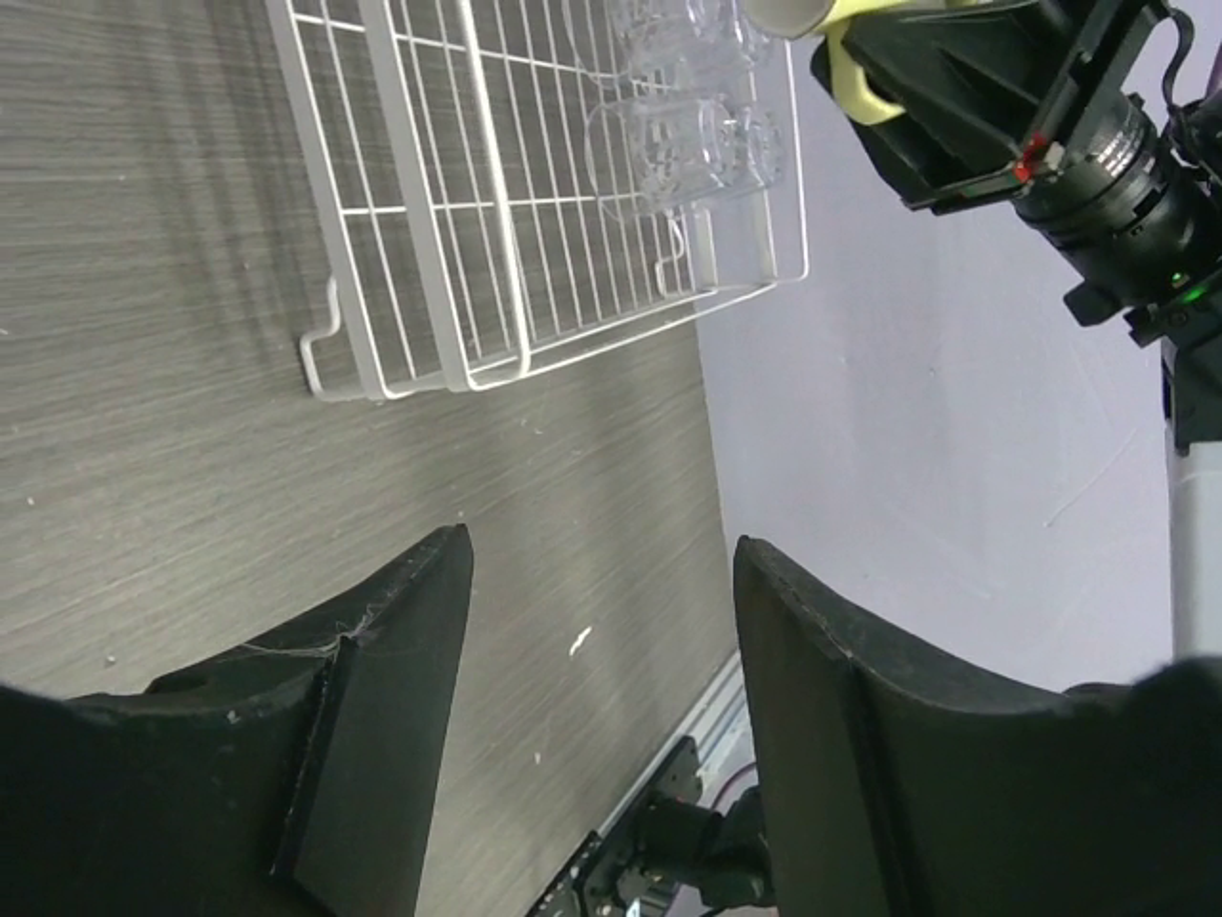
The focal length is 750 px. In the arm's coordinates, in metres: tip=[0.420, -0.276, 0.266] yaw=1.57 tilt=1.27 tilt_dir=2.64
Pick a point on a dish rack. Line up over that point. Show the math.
Dish rack: pixel (485, 272)
Going straight down, the gripper lands at: (58, 538)
Gap right in the picture: about 0.229 m
Gap up in the picture: about 0.177 m
Picture right, in the arm's axes = (cos(yaw), sin(yaw)) = (cos(1.57), sin(1.57)) = (0.001, 1.000)
Picture up, in the arm's axes = (-sin(yaw), cos(yaw)) = (-1.000, 0.001)
Move = gap right * picture right + gap up * picture up = 0.229 * (0.001, 1.000) + 0.177 * (-1.000, 0.001) = (-0.177, 0.229) m
Target = tip + move = (0.420, -0.276) + (-0.177, 0.229) = (0.243, -0.047) m
Distance to move = sqrt((-0.177)^2 + 0.229^2) = 0.289 m
Lined up to begin with (within 0.02 m)? 0.289 >= 0.02, so no
